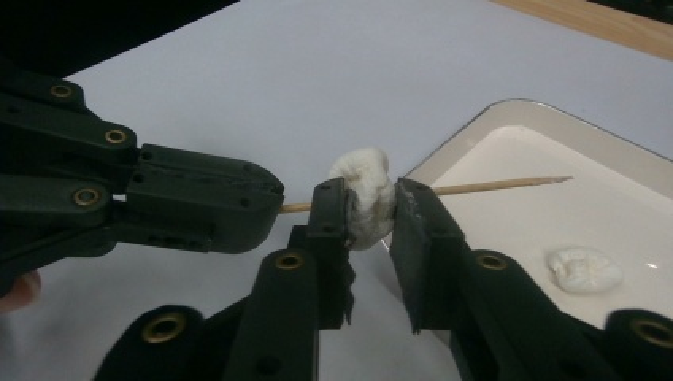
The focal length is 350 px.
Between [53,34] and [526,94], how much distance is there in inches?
19.07

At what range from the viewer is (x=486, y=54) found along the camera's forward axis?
291mm

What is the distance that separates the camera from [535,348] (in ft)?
0.155

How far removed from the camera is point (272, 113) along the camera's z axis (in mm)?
270

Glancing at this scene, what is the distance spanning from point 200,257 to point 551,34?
336mm

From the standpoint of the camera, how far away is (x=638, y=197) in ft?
0.640

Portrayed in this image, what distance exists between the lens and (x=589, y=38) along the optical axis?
11.48 inches

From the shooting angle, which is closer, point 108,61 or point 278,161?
point 278,161

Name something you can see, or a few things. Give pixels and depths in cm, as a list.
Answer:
- thin wooden skewer (510, 186): 20.8 cm

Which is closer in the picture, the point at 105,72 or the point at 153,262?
the point at 153,262

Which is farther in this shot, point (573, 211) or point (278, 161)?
point (278, 161)

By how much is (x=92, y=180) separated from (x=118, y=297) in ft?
0.404

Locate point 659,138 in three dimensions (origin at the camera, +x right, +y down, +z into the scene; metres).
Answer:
(0.209, -0.033, 0.222)

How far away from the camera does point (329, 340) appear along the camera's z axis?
0.166 m

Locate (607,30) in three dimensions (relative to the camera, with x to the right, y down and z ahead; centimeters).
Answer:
(25.8, -15.2, 32.6)

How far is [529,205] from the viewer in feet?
0.655

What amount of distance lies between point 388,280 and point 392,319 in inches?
0.81

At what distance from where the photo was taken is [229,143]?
0.833ft
